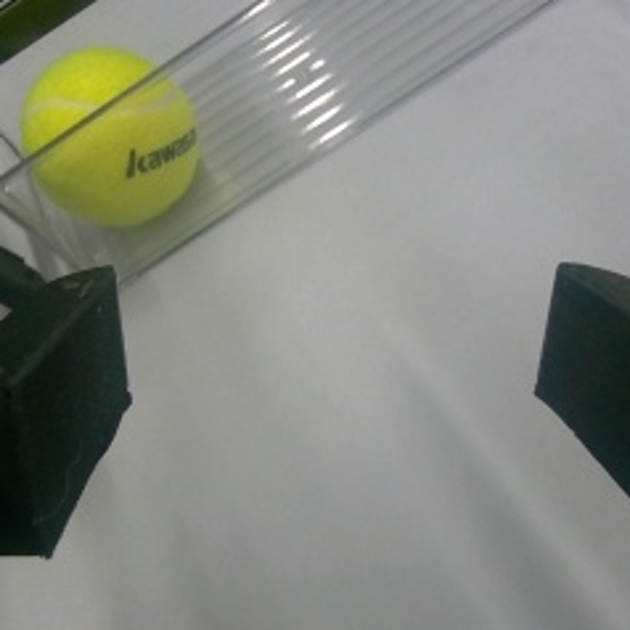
### Width of the tennis ball greater than 30 millimeters?
Yes

### Let me know the depth of the tennis ball. Answer in millimeters. Roughly is fine.
Approximately 209 millimeters.

